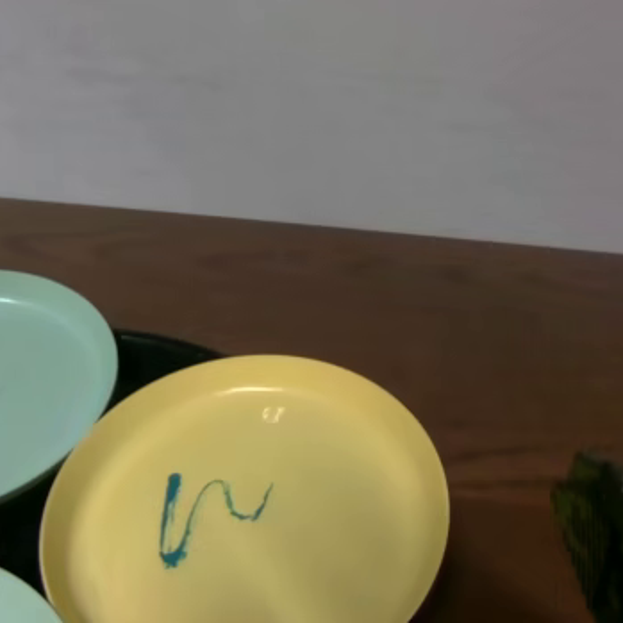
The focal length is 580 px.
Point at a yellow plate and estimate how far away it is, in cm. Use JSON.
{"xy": [247, 504], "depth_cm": 27.9}
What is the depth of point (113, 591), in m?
0.243
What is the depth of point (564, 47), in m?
0.506
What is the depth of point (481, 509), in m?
0.301
